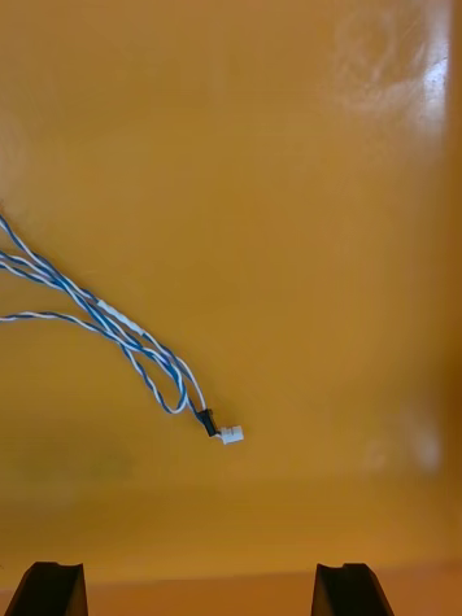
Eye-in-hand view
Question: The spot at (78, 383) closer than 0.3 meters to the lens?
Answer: yes

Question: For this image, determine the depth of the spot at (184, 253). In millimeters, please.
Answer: About 188 millimeters.

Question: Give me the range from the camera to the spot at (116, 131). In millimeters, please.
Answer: It's 177 millimeters away.

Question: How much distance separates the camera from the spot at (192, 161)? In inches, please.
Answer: 7.1 inches or so.

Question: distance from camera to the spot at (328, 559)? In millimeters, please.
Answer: I'd estimate 225 millimeters.

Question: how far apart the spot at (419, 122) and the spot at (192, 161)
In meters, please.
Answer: I get 0.077 meters.

